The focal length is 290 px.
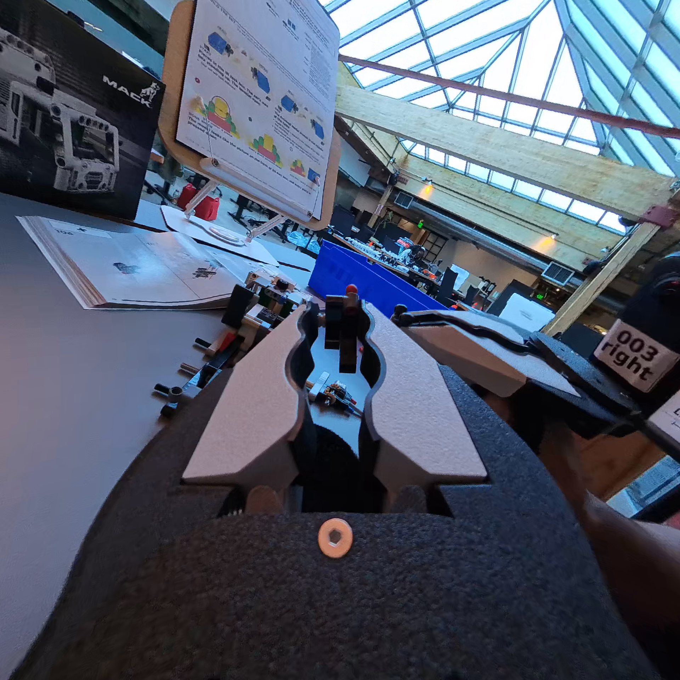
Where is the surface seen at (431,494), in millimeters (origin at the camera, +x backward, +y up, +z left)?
(-63, -34, -20)

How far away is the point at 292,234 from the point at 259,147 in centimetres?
304.4

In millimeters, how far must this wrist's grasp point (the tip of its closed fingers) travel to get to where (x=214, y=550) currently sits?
118

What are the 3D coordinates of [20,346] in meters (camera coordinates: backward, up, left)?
(-0.177, -0.004, 0.198)

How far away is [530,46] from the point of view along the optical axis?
483.3 centimetres

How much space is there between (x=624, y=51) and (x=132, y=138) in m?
6.654

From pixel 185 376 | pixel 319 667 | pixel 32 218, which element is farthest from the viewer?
pixel 32 218

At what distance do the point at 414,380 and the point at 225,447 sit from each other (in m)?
0.057

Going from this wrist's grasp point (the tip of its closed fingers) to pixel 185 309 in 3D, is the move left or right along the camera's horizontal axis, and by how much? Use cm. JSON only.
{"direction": "left", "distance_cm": 16.4}

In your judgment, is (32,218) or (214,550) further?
(32,218)

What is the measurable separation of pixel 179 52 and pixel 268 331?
0.461 m

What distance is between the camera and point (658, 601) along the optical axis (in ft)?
0.630

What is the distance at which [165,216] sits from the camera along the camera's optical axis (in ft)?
1.740

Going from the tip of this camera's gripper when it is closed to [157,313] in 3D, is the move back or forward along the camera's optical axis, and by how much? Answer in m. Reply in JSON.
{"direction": "forward", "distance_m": 0.122}

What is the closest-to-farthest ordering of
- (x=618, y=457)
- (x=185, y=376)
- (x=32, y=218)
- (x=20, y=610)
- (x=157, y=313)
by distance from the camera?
(x=20, y=610) < (x=185, y=376) < (x=157, y=313) < (x=32, y=218) < (x=618, y=457)

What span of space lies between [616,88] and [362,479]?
275.78 inches

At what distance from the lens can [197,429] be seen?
74 millimetres

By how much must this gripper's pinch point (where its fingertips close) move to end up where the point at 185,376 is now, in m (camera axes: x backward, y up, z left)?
(-0.073, -0.043, 0.122)

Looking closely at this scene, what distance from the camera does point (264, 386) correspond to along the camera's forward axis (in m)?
0.087

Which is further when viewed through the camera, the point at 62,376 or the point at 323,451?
the point at 62,376

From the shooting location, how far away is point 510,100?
13.899 feet

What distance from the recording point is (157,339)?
24.4 centimetres

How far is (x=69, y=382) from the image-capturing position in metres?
0.173

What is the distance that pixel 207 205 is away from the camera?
3546mm

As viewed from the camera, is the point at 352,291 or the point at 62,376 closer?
the point at 352,291

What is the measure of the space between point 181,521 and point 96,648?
1.8 cm

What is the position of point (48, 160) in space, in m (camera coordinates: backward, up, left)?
(-0.334, 0.210, 0.342)
